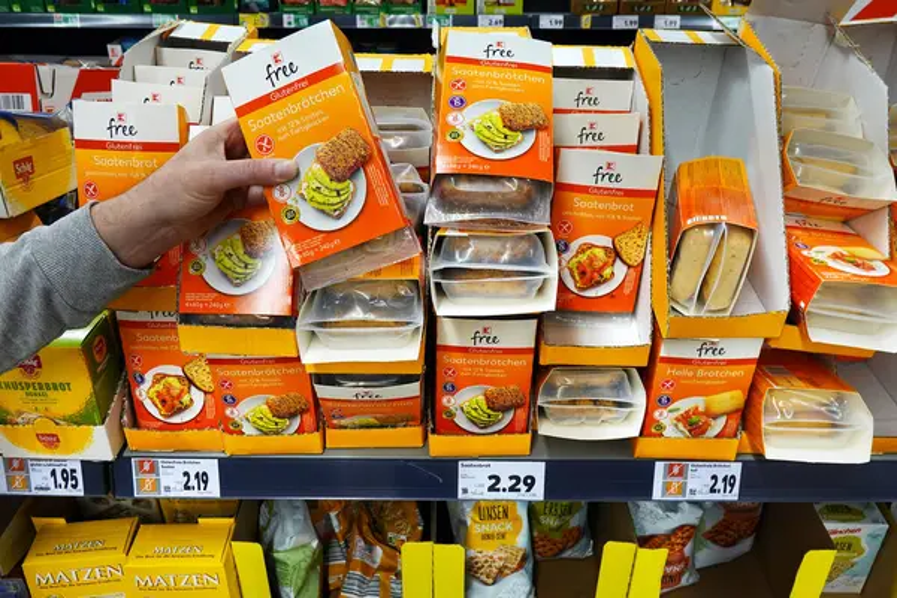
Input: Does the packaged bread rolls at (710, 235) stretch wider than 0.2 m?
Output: No.
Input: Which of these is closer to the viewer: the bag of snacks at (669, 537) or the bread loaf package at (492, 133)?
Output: The bread loaf package.
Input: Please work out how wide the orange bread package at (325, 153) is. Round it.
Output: About 0.12 m.
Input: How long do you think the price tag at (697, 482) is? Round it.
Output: About 0.09 m.
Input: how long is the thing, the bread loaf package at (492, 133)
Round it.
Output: About 0.19 m.
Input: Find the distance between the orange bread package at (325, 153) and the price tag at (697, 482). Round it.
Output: About 0.53 m.
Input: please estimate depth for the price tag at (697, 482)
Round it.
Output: About 1.22 m.
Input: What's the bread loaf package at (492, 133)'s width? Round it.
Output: About 0.11 m.
